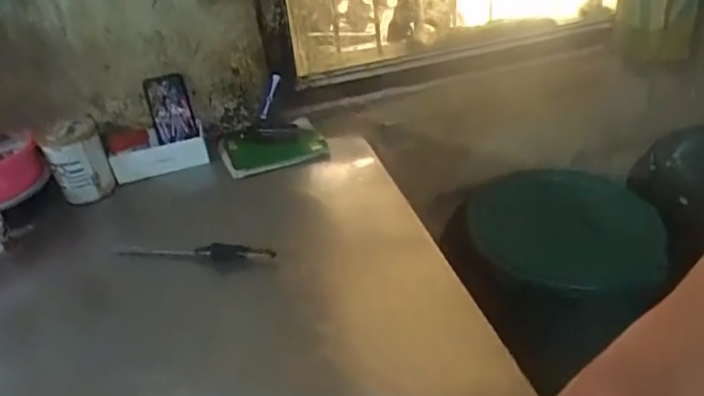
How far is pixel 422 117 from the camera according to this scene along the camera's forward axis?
127.2 cm

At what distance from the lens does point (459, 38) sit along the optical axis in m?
1.250

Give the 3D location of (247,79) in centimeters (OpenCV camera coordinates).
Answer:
(-21.1, -23.8, 109.8)

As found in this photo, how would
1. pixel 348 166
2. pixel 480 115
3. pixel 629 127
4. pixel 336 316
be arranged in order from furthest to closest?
pixel 629 127 > pixel 480 115 > pixel 348 166 > pixel 336 316

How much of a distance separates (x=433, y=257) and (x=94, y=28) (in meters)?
0.758

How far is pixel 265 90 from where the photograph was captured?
110.7 centimetres

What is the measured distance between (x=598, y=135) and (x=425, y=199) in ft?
1.631

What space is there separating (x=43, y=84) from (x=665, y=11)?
132.1 cm

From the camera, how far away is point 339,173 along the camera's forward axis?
106.7 centimetres

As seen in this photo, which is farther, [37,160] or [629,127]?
[629,127]

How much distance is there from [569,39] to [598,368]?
3.108ft

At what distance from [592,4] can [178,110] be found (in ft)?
3.658

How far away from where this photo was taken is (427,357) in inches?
29.32

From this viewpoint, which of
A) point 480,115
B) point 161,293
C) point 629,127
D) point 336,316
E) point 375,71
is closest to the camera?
point 336,316

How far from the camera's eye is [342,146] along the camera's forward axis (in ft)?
3.694

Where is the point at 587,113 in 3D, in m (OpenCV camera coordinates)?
(0.604, -0.217, 1.392)

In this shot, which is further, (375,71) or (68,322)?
(375,71)

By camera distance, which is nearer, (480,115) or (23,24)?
(23,24)

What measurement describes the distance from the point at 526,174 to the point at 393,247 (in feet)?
2.718

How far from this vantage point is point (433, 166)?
56.13 inches

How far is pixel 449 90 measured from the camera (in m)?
1.198

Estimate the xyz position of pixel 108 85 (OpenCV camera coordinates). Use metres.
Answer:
(-0.487, -0.225, 1.091)

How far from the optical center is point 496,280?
4.231 feet
